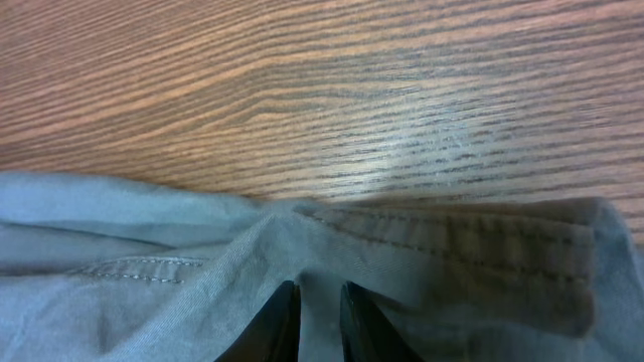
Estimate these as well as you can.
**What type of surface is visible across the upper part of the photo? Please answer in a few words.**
A brown wood-grain surface

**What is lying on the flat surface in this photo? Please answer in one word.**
Fabric

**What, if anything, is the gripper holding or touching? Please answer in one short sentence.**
The gripper's fingers are apart with nothing clearly held, and it is unclear whether they touch the grey-blue material behind them.

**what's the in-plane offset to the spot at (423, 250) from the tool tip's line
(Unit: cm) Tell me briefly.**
That's 3.5 centimeters right and 0.4 centimeters up.

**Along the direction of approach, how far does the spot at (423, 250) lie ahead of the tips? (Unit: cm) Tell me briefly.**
1.7 centimeters ahead.

